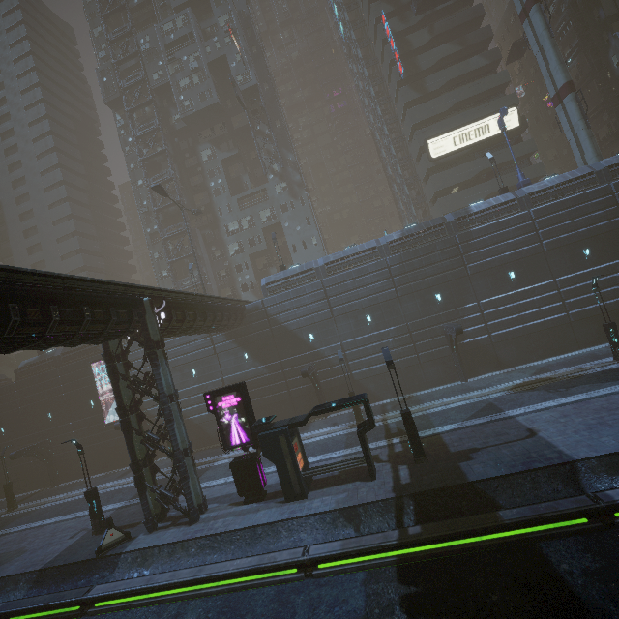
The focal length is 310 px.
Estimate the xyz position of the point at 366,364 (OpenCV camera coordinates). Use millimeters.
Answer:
(5016, 4844, 27438)

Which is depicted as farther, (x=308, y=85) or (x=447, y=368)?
(x=308, y=85)

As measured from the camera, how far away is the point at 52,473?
32.6m

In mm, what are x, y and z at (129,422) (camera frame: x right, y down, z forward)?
(-9771, 6104, 16766)

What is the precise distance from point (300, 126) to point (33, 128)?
49.1 meters

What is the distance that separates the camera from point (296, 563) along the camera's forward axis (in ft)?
37.5

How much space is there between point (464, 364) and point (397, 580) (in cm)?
1950

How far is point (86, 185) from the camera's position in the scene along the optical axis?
55.6 metres

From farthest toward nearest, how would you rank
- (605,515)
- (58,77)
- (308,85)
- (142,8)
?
(308,85)
(58,77)
(142,8)
(605,515)

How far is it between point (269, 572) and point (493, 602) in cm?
766

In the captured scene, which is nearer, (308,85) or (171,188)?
(171,188)

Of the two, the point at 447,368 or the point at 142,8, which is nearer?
the point at 447,368

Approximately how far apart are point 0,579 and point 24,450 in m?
18.7

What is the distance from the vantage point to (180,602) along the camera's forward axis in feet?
39.8

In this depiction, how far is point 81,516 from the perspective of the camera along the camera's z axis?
70.2ft

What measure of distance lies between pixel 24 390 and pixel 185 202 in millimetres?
30018

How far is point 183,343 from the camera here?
30719mm

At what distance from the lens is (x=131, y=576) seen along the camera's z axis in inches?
559

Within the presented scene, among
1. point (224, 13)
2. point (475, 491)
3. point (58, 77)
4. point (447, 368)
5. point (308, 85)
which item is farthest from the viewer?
point (308, 85)

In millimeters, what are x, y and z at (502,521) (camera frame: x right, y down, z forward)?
(6400, 7042, 10266)

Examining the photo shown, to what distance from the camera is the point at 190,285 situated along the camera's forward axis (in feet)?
153

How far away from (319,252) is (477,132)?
23471 millimetres

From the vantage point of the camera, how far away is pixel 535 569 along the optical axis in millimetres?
9102
